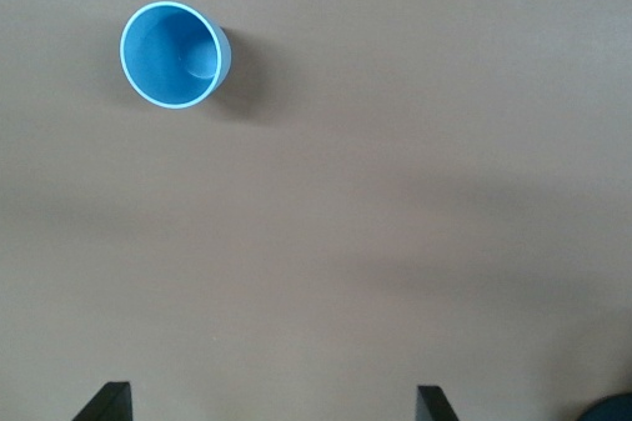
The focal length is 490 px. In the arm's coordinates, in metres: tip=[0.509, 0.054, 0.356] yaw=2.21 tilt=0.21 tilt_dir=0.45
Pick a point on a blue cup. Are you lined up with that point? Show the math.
Blue cup: at (175, 50)
Where the gripper would land: (310, 170)
Offset right in the image ≈ -0.127 m
Offset up in the image ≈ 0.119 m
Image right, in the arm's axes = (cos(yaw), sin(yaw)) = (cos(2.21), sin(2.21)) = (-0.597, 0.803)
Image up, in the arm's axes = (-sin(yaw), cos(yaw)) = (-0.803, -0.597)
Move = offset right * image right + offset up * image up = -0.127 * (-0.597, 0.803) + 0.119 * (-0.803, -0.597) = (-0.020, -0.173) m
Goal = tip + move = (0.509, 0.054) + (-0.020, -0.173) = (0.489, -0.119) m
Distance to move = sqrt((-0.020)^2 + (-0.173)^2) = 0.174 m
Lined up (within 0.02 m)? 0.174 >= 0.02, so no
